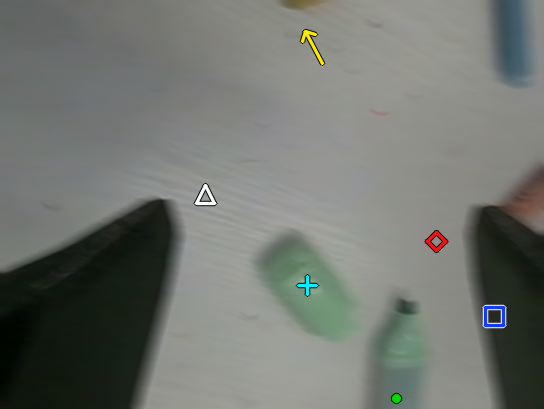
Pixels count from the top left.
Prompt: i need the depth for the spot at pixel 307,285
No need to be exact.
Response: 273 millimeters

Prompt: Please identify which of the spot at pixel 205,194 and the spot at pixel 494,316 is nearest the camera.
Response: The spot at pixel 494,316

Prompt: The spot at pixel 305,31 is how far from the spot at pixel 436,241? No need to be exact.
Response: 116 millimeters

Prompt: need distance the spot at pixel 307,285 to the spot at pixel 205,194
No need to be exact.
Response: 57 millimeters

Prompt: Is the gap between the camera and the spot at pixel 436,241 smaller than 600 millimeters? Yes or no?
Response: Yes

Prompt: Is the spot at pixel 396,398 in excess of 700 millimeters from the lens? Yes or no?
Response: No

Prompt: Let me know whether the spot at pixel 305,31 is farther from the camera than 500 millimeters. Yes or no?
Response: No

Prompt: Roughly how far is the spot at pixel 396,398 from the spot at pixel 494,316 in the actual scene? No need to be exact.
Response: 195 millimeters

